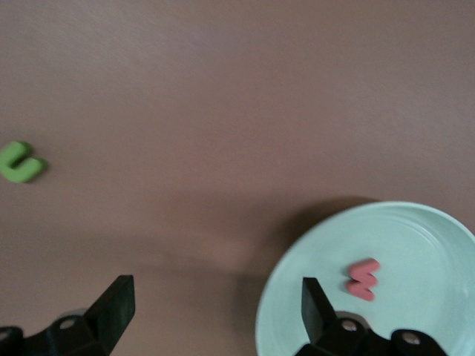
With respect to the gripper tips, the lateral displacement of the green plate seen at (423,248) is 16.5 cm to the right.
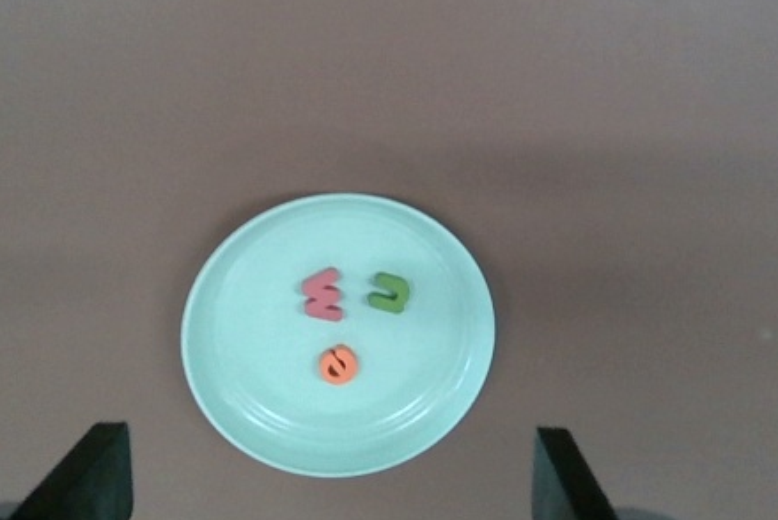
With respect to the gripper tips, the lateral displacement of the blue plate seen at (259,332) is 6.7 cm to the left.
